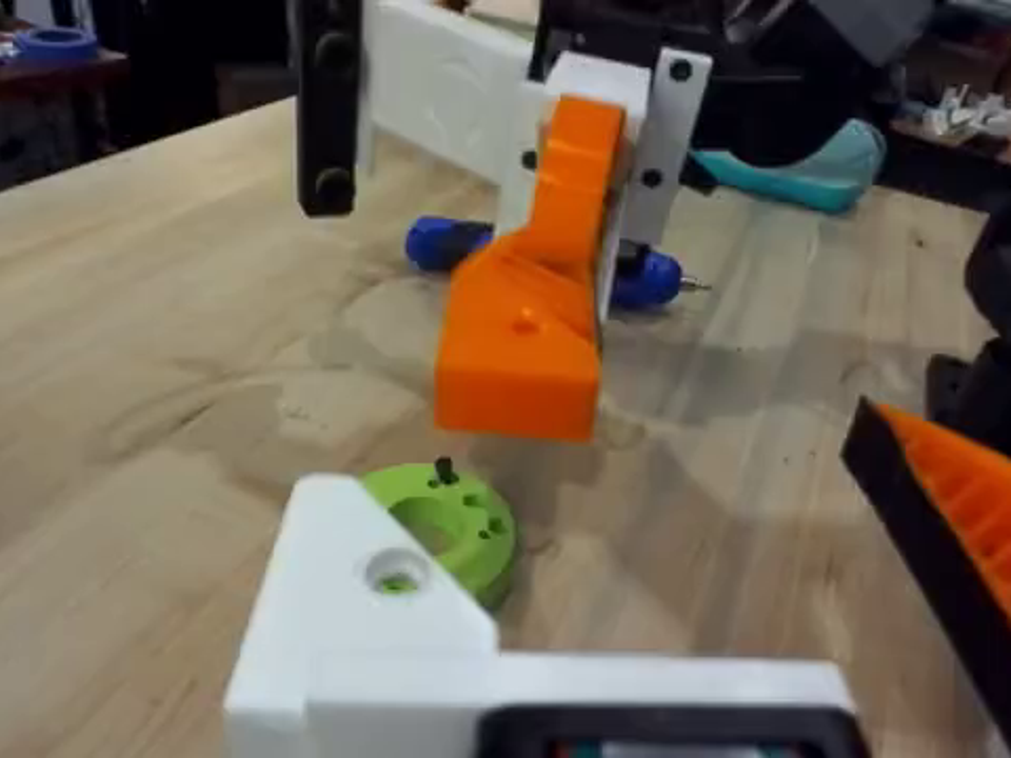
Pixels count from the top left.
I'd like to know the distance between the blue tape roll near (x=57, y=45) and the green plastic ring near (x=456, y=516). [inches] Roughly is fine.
Roughly 61 inches
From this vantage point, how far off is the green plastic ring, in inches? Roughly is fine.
Roughly 14 inches
